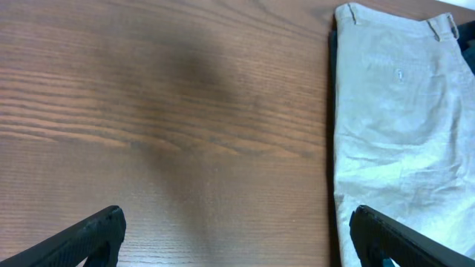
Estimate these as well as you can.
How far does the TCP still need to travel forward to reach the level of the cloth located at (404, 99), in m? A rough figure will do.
0.30 m
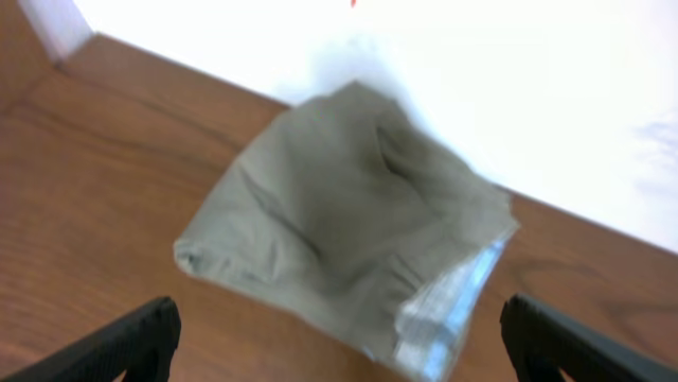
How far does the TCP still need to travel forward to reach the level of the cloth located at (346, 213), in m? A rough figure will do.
0.23 m
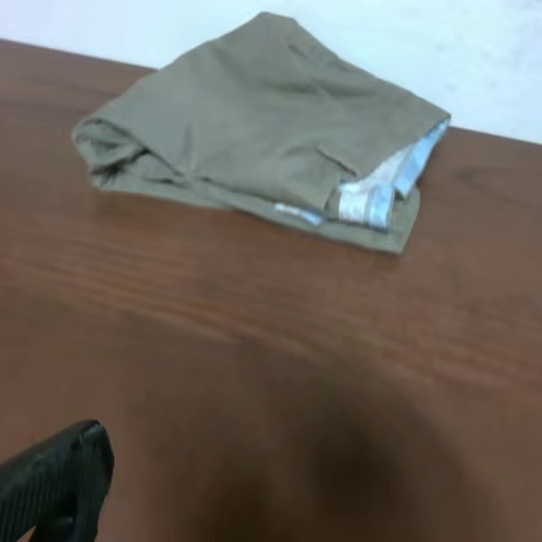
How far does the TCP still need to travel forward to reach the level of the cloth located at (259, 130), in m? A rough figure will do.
0.38 m
